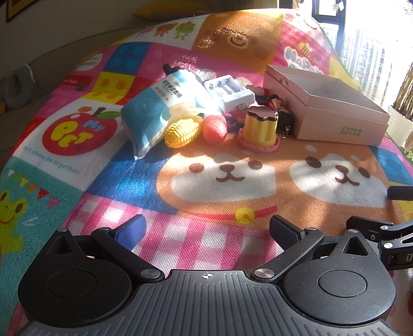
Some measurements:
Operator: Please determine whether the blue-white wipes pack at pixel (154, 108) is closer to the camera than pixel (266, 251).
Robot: No.
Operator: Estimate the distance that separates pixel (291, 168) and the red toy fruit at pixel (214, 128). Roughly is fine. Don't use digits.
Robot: Ten centimetres.
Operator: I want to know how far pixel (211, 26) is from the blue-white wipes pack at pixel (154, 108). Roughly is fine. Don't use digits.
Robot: Thirty-three centimetres.
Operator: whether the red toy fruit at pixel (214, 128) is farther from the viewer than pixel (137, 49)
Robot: No.
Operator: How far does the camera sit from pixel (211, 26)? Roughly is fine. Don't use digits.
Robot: Thirty-seven centimetres.
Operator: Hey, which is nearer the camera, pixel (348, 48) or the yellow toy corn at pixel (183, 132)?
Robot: The yellow toy corn at pixel (183, 132).
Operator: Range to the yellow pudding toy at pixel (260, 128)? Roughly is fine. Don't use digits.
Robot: Twenty-one centimetres.
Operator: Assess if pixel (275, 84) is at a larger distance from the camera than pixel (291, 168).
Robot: Yes.
